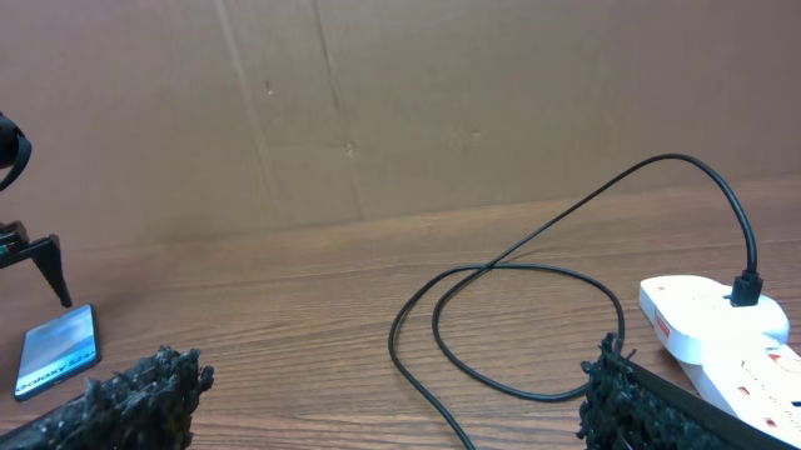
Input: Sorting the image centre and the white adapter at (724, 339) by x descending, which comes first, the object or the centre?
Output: the object
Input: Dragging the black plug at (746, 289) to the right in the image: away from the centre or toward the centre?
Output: away from the centre
